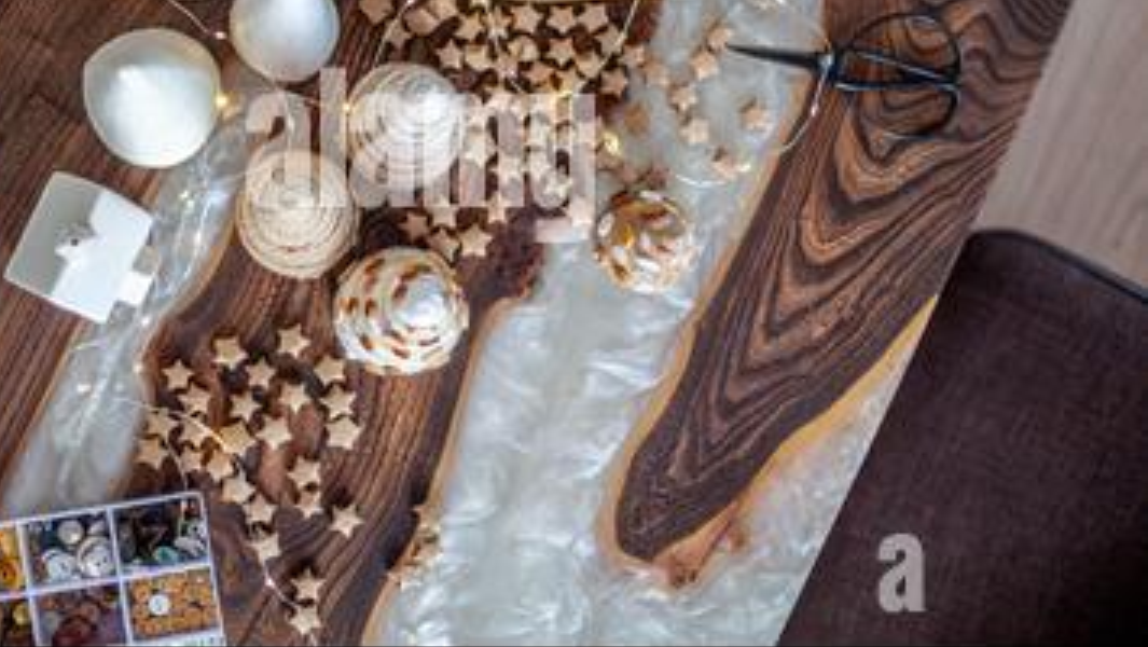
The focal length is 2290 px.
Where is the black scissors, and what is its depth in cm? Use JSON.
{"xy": [887, 72], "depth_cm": 104.7}
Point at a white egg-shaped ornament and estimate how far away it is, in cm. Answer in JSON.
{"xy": [153, 98], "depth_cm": 96.9}
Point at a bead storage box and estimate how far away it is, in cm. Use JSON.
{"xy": [79, 577], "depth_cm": 100.2}
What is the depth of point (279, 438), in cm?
101.2
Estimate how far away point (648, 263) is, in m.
1.001
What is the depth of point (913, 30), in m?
1.048
